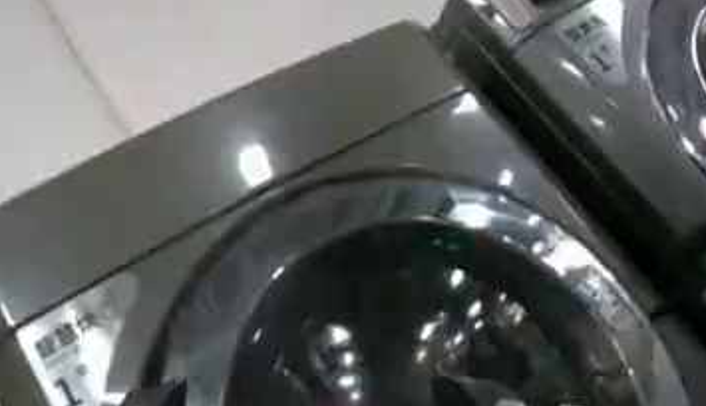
the spot at (120, 98) distance from lens:
1710 mm.
the spot at (321, 241) distance from viewpoint:
668 mm.
the door at (444, 325) camera range:
726 mm.
farther from camera (the spot at (569, 72) vs the spot at (510, 285)):
The spot at (569, 72).
deeper object, the spot at (374, 82) vs the spot at (62, 293):
The spot at (374, 82).
the spot at (223, 307) depth value:
619 mm.
the door at (444, 325) ↔ the spot at (223, 307) distance:
250 mm.
